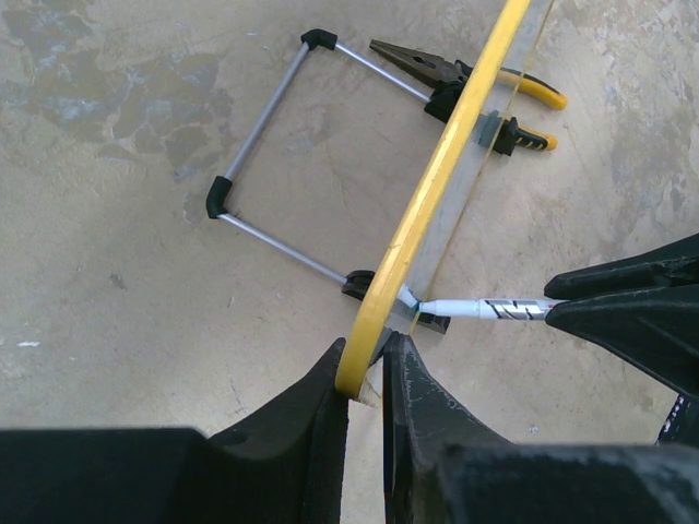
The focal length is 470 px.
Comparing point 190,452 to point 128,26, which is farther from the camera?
point 128,26

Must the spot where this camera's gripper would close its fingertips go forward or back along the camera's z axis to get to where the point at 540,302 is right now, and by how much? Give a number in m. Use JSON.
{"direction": "forward", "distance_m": 0.062}

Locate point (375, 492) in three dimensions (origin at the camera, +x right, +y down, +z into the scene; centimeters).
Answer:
(1.7, 14.6, 29.5)

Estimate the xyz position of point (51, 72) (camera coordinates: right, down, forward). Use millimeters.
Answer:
(-176, -113, 298)

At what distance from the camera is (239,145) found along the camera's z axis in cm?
31.4

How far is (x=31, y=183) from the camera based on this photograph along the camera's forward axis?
28.5 cm

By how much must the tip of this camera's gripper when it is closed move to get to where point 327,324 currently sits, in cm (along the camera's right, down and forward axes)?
(-2.2, 1.5, 15.8)

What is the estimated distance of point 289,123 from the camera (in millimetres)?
324

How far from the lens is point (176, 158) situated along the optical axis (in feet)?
0.998

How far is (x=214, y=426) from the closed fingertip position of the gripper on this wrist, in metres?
0.175

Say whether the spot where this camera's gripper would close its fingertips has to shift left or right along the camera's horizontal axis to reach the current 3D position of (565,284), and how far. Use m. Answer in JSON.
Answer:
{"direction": "right", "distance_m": 0.093}

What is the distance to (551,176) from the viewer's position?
1.195 ft

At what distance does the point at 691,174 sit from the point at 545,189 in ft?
0.543

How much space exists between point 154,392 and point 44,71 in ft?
0.658

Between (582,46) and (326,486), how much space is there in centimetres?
44.2

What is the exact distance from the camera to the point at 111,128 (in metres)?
0.299

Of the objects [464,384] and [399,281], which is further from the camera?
[464,384]

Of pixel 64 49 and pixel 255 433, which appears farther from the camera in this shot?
pixel 64 49

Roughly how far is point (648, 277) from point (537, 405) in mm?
166

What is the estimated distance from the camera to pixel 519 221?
0.351m

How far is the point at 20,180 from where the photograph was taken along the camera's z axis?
0.284 metres

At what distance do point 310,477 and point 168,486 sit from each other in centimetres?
3.7

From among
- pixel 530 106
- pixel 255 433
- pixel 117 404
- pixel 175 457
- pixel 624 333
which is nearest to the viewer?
pixel 175 457

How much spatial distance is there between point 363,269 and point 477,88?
0.727 feet

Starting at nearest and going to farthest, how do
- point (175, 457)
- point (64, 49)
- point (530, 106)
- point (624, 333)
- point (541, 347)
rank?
point (175, 457)
point (624, 333)
point (64, 49)
point (541, 347)
point (530, 106)

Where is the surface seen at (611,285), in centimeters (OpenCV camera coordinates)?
(11.9, 1.1, 20.1)

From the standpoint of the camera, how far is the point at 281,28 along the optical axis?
334mm
